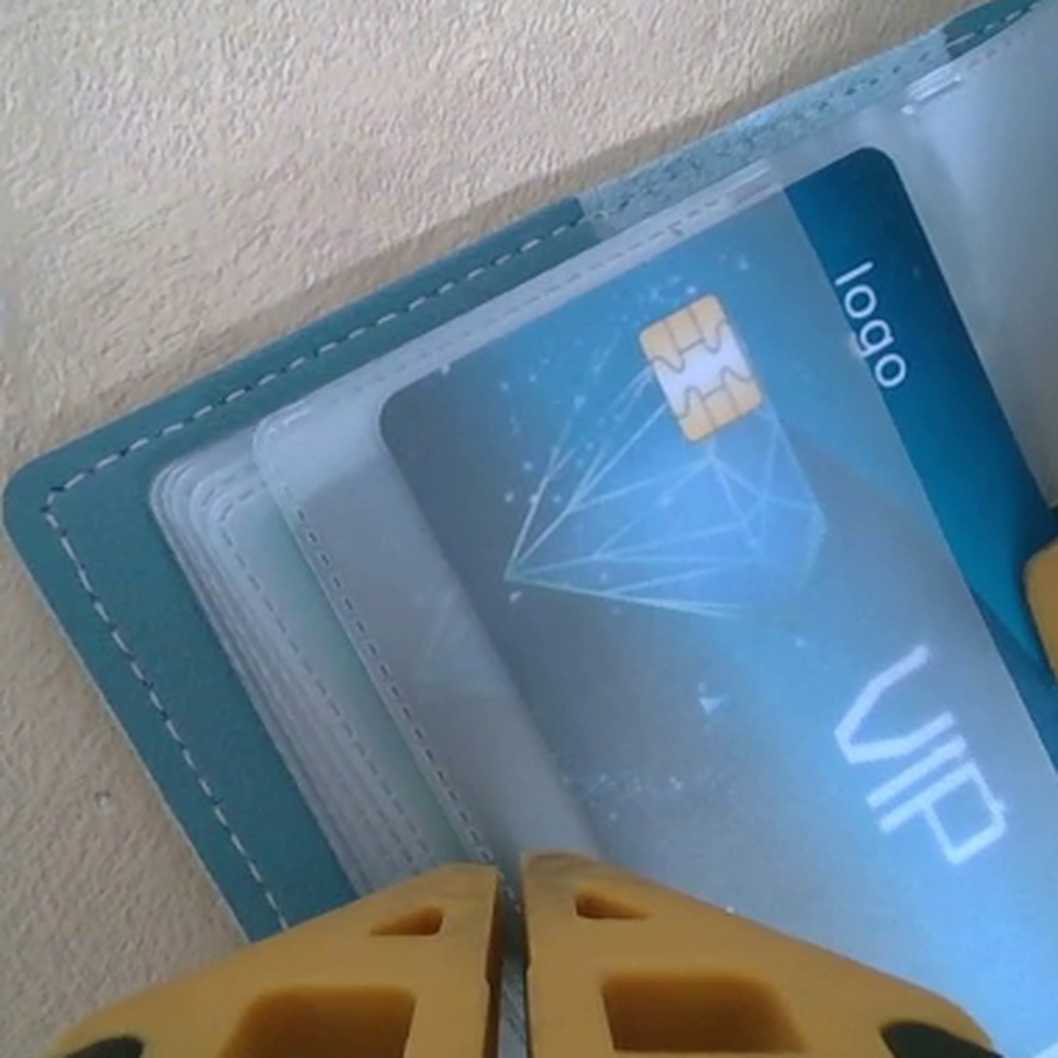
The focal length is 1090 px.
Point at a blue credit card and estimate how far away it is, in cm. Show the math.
Pixel: (730, 499)
Opposite edges: (576, 796), (1020, 563)
Size in pixels = √((1020 - 576)² + (796 - 563)²) = 501 px
True size ≈ 4.8 cm
Distance = focal length · true size / size in pixels = 1090 · 4.8 / 501 = 10.4 cm
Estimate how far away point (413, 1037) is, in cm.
6.4
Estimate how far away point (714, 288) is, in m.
0.10
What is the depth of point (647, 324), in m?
0.09
